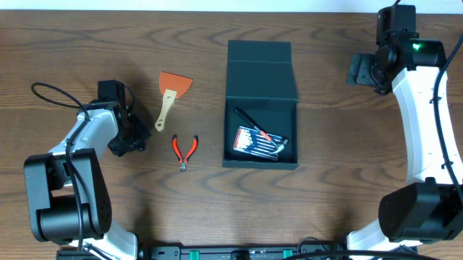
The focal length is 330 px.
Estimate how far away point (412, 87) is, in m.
0.484
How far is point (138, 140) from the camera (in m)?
0.832
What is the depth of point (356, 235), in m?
0.664
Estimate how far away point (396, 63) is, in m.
0.517
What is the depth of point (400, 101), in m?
0.516
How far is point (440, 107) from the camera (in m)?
0.466
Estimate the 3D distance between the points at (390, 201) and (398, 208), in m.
0.025
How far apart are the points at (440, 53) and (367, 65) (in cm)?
19.5
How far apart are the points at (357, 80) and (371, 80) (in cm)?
2.7
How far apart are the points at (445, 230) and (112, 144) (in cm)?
70.6
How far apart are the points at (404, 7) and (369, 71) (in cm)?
15.6
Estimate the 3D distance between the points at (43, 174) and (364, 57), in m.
0.626
